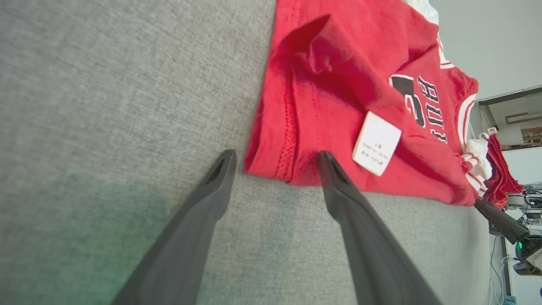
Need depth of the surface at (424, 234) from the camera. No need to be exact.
Roughly 21 cm.

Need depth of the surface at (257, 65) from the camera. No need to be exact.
Roughly 11 cm.

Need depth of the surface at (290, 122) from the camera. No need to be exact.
Roughly 11 cm.

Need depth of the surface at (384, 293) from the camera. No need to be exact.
Roughly 5 cm.

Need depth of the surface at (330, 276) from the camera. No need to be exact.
Roughly 13 cm.

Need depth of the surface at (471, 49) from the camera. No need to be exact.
Roughly 70 cm.

